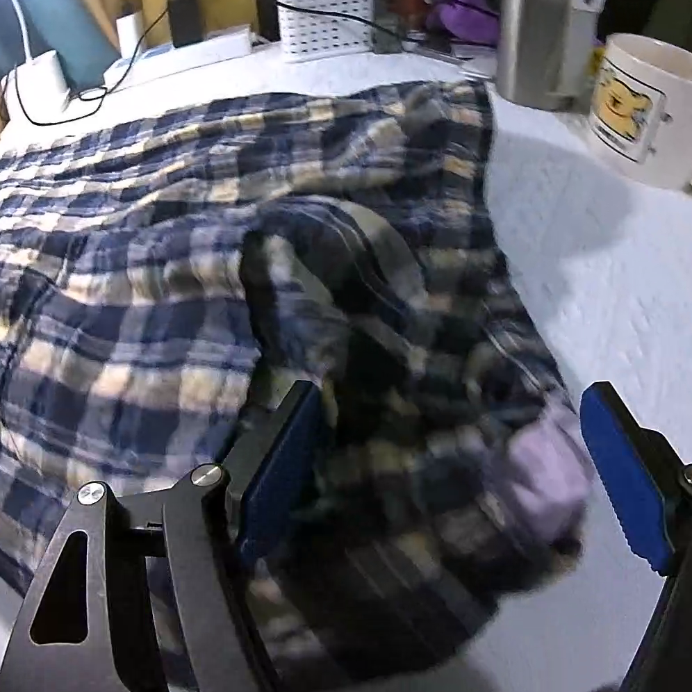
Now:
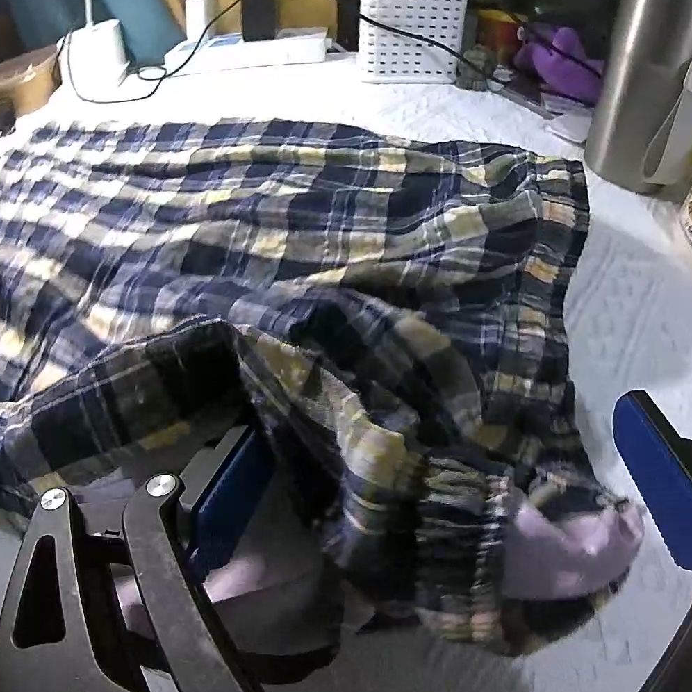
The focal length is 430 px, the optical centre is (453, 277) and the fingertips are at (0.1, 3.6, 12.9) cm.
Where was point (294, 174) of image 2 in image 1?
[238, 137]
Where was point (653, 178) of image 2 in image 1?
[558, 92]
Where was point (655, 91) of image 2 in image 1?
[547, 16]
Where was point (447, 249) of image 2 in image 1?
[374, 153]
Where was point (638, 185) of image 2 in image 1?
[547, 102]
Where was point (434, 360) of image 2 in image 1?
[377, 237]
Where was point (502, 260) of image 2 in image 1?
[422, 157]
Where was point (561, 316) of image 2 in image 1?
[483, 203]
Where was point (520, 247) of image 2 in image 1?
[436, 145]
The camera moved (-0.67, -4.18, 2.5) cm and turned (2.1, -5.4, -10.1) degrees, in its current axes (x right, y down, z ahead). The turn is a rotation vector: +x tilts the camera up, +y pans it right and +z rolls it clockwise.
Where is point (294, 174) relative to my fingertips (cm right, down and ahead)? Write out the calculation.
Same point in image 1: (238, 137)
Lens distortion: too large to triangulate
Estimated depth ~ 22.6 cm
Right of the camera ~ -9.0 cm
Down from the camera ~ -5.8 cm
Offset = (right, down, depth) - fingertips = (-9.0, -5.8, 22.6) - (0.1, 3.6, 12.9) = (-9.1, -9.4, 9.7) cm
Between the fingers? no
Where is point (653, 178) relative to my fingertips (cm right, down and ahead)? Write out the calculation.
Same point in image 1: (558, 92)
Lens distortion: too large to triangulate
Estimated depth ~ 26.4 cm
Right of the camera ~ 13.6 cm
Down from the camera ~ -6.7 cm
Offset = (right, down, depth) - fingertips = (13.6, -6.7, 26.4) - (0.1, 3.6, 12.9) = (13.5, -10.3, 13.5) cm
Between the fingers? no
